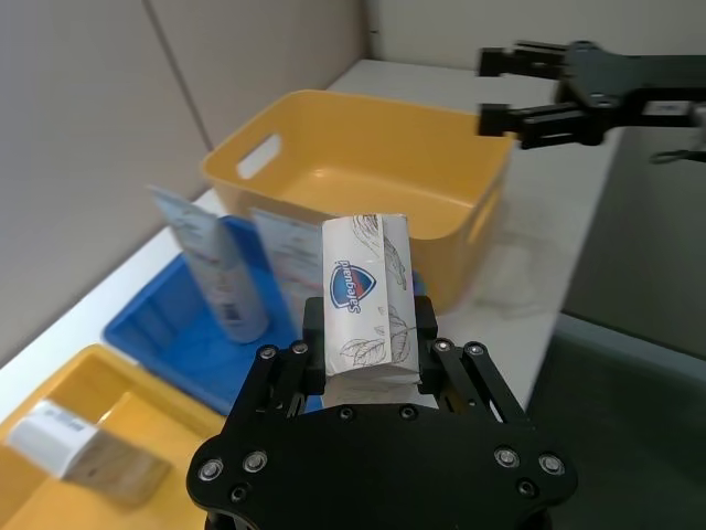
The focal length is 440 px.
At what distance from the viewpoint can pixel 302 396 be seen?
0.475 feet

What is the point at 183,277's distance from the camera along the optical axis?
0.441 m

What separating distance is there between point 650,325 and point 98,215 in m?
1.198

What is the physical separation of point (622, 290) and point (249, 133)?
3.144 ft

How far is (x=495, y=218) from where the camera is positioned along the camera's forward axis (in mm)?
503

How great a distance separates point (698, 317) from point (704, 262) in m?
0.177

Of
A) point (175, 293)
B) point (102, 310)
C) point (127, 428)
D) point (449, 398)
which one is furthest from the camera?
point (102, 310)

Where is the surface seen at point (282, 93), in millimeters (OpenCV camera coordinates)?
(-113, -281, 704)

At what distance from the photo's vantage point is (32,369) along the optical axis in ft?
1.473

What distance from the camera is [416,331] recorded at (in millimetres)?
161

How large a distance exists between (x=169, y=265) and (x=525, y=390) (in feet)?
1.169

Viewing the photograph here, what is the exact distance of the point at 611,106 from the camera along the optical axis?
9.50 inches

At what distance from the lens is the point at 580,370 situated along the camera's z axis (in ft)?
3.757

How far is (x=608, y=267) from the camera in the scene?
1002 millimetres

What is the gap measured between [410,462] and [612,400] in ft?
3.959

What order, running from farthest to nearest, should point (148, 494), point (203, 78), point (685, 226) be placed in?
point (685, 226)
point (203, 78)
point (148, 494)

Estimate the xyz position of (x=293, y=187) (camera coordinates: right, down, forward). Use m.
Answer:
(-0.078, -0.105, 0.583)

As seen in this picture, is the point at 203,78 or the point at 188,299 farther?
the point at 203,78

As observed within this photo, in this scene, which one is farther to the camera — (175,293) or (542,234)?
(542,234)

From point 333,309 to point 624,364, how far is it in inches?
49.71

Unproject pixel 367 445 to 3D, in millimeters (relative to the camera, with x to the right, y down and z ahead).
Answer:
(4, 46, 111)

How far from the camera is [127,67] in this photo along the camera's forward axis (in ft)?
1.497

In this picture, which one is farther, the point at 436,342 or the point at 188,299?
the point at 188,299
